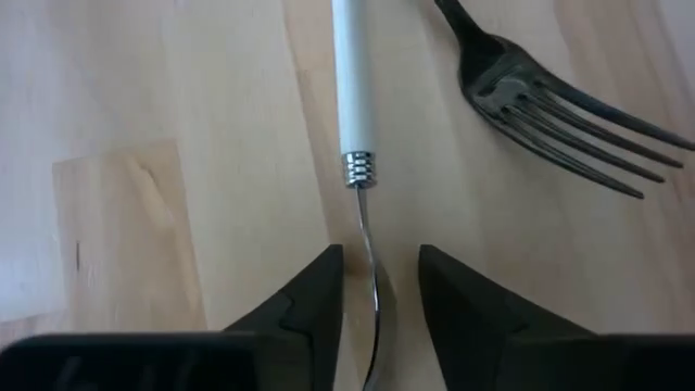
| fingers to the ribbed collar forward along the gripper's axis (meters) | 0.006 |
| tool-frame planar end effector move to the ribbed collar (meters) | left by 0.007, then up by 0.027 |
